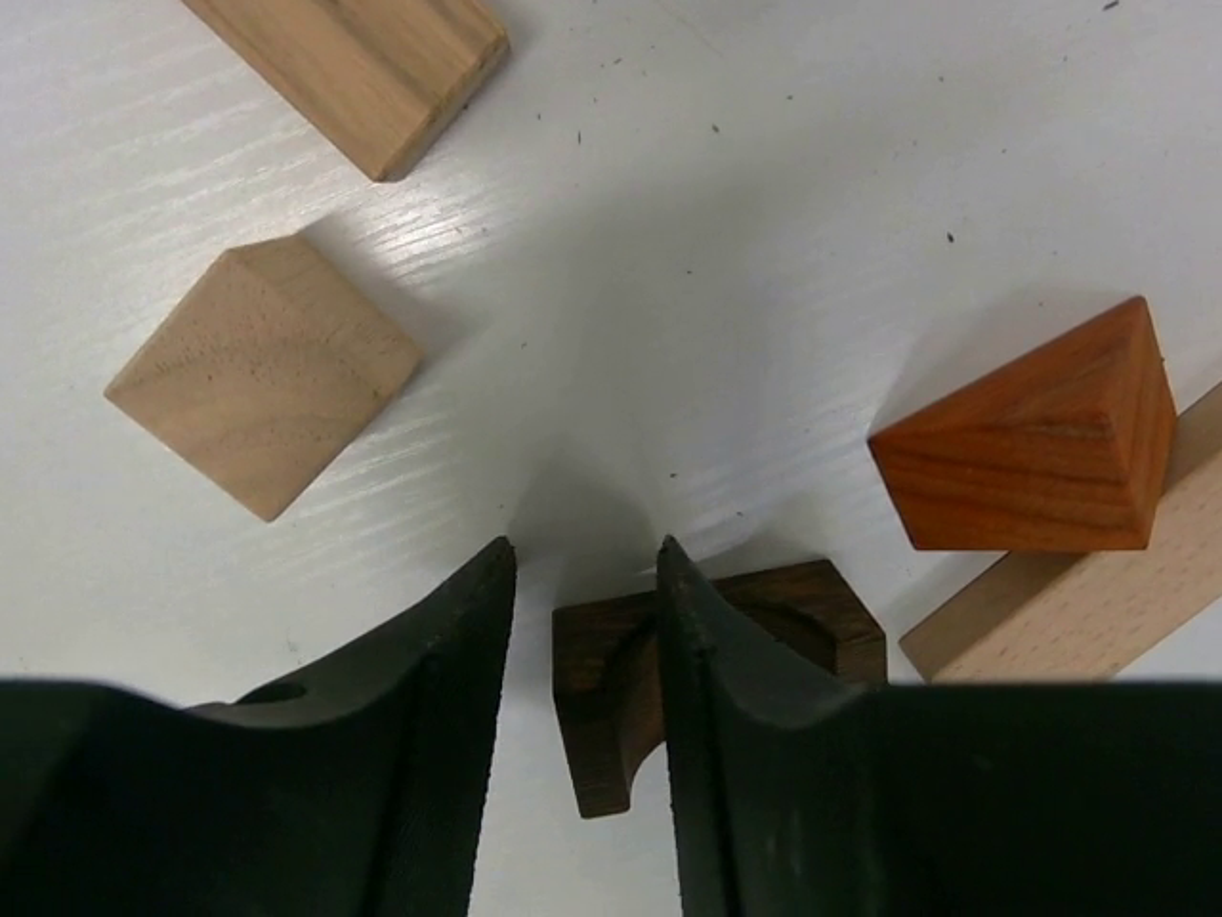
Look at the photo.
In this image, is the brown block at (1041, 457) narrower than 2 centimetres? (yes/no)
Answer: No
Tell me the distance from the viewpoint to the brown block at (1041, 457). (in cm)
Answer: 12.8
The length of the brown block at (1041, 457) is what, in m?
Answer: 0.055
